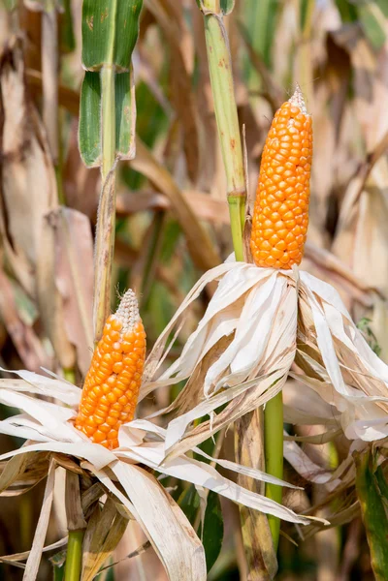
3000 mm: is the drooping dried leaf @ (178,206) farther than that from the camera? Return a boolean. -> false
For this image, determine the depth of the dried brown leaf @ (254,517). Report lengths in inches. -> I'd estimate 37.5 in.
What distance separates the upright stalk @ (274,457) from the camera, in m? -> I'd estimate 0.955 m.
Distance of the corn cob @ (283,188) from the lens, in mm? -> Maybe 923 mm.
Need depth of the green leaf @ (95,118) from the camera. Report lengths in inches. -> Maybe 41.0 in.
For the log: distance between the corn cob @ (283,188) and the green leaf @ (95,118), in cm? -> It's about 22.1 cm.
